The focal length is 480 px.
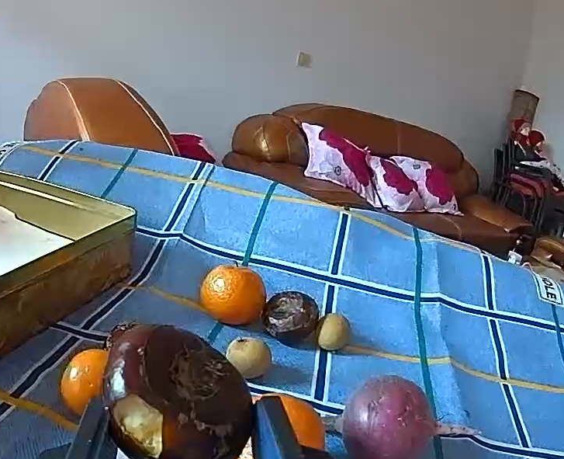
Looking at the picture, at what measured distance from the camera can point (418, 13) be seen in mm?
3285

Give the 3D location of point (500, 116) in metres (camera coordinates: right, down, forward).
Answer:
(2.114, -1.092, 4.127)

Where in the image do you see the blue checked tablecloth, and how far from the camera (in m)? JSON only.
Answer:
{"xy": [524, 373], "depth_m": 0.352}

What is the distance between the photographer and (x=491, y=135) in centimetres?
409.9

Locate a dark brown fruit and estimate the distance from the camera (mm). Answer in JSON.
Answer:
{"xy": [290, 314], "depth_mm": 331}

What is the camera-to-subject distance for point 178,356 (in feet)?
0.360

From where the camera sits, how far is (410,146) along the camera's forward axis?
3226 millimetres

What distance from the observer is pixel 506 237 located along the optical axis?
306.8 cm

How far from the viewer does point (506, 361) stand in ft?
1.178

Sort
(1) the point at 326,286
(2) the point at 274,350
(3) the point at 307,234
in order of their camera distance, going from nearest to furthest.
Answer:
(2) the point at 274,350
(1) the point at 326,286
(3) the point at 307,234

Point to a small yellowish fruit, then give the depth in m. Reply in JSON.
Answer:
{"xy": [333, 331], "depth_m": 0.330}

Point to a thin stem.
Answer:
(333, 423)

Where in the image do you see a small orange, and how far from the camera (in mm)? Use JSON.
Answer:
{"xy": [232, 293], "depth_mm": 326}

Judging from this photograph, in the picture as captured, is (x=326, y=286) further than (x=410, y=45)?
No

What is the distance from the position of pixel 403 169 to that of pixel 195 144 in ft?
4.521

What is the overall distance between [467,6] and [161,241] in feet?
13.148

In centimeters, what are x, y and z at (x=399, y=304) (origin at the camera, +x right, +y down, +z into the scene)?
(10.4, 6.2, 40.4)

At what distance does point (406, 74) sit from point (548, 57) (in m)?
1.772

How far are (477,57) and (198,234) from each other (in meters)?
4.069

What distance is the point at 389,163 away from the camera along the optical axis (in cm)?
284.7

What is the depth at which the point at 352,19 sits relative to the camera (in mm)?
3027

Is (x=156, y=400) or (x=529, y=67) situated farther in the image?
(x=529, y=67)
